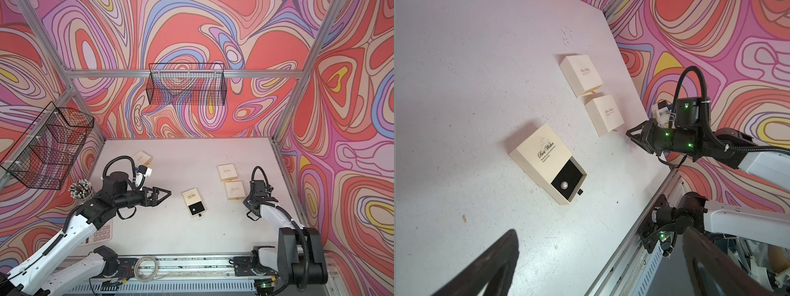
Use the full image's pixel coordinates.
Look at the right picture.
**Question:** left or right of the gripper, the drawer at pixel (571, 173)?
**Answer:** Left.

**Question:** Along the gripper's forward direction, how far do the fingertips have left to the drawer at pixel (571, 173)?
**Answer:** 8.4 in.

